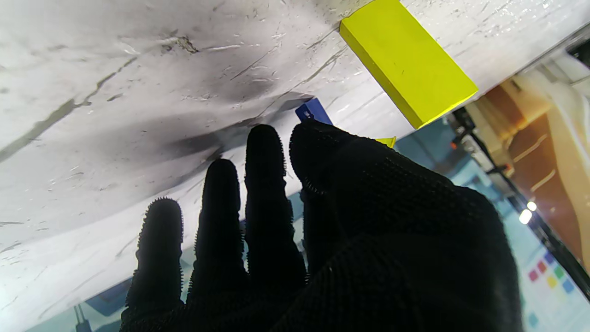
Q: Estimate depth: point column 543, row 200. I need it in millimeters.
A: About 953 mm.
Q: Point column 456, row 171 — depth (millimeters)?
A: About 836 mm.
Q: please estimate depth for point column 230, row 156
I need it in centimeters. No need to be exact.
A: About 13 cm.
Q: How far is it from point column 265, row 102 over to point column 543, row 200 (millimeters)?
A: About 1319 mm.
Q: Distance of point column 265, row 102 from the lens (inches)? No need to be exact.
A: About 4 in.
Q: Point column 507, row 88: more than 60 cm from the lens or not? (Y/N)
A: Y.
